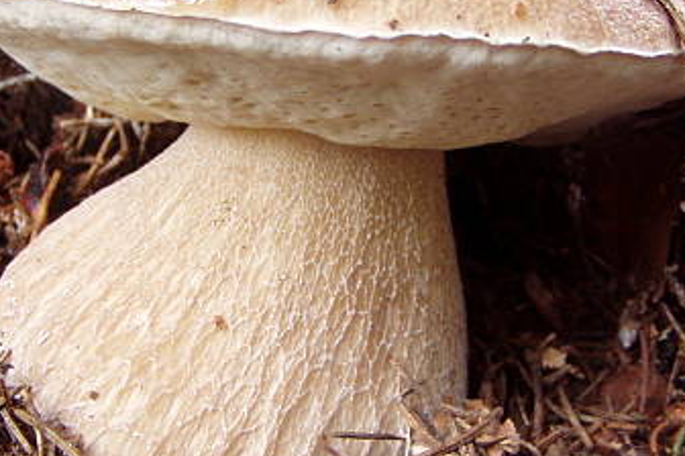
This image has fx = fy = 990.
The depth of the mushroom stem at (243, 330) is 20 cm.
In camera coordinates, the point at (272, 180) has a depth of 20 cm.
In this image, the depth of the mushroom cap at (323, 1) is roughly 15 cm.
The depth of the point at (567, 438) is 22 cm.
